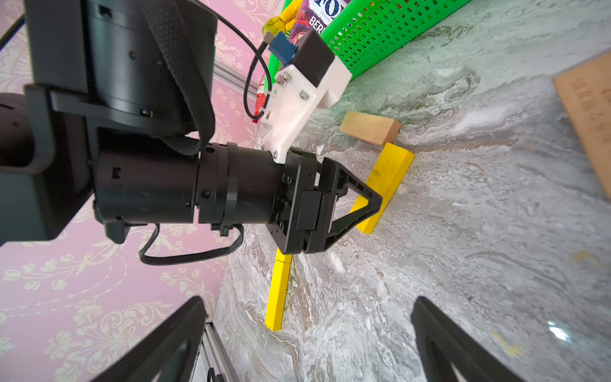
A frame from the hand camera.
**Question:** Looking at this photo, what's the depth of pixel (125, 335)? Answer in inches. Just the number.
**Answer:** 21.5

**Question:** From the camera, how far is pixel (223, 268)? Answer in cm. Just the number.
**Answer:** 68.3

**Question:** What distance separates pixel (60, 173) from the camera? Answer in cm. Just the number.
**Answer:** 10.6

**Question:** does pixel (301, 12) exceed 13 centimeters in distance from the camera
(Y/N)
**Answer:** Y

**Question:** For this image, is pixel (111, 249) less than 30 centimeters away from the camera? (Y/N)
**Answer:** N

